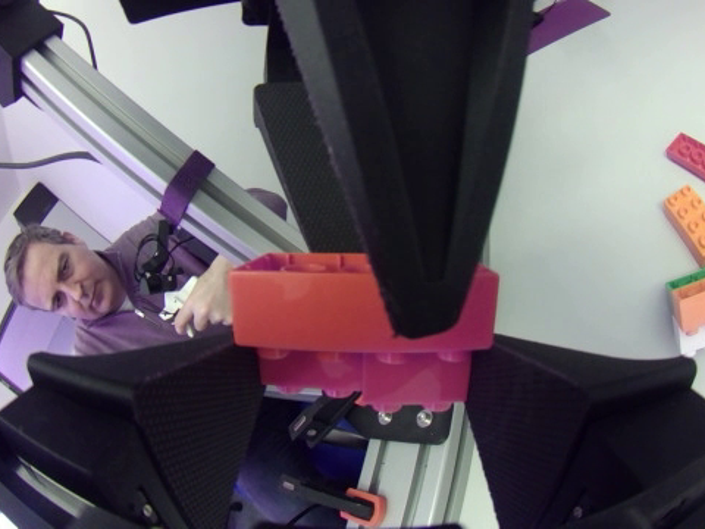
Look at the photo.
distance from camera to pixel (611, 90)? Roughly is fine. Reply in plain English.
The camera is 11 inches from pixel (611, 90).
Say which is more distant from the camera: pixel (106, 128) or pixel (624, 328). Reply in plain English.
Pixel (624, 328), it's more distant.
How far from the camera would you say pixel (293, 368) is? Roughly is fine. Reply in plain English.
4 inches or so.
